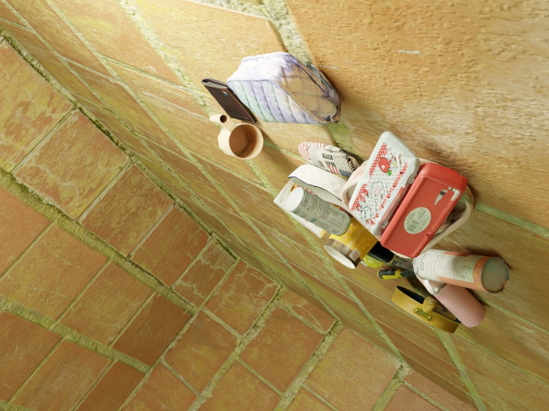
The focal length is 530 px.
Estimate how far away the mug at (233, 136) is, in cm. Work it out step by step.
Edges: (209, 120), (263, 140)
Actual size ≈ 13.6 cm
Apparent size = √((263 − 209)² + (140 − 120)²) = 58 px
Distance = focal length × actual size ÷ apparent size = 530 × 13.6 ÷ 58 = 124.3 cm
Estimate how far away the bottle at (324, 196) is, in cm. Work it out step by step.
Edges: (288, 181), (347, 204)
Actual size ≈ 15.3 cm
Apparent size = √((347 − 288)² + (204 − 181)²) = 63 px
Distance = focal length × actual size ÷ apparent size = 530 × 15.3 ÷ 63 = 128.7 cm
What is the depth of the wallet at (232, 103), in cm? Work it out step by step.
Edges: (207, 78), (248, 123)
Actual size ≈ 13.6 cm
Apparent size = √((248 − 207)² + (123 − 78)²) = 61 px
Distance = focal length × actual size ÷ apparent size = 530 × 13.6 ÷ 61 = 118.2 cm
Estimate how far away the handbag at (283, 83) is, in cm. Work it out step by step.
Edges: (242, 58), (334, 122)
Actual size ≈ 18.7 cm
Apparent size = √((334 − 242)² + (122 − 58)²) = 112 px
Distance = focal length × actual size ÷ apparent size = 530 × 18.7 ÷ 112 = 88.5 cm
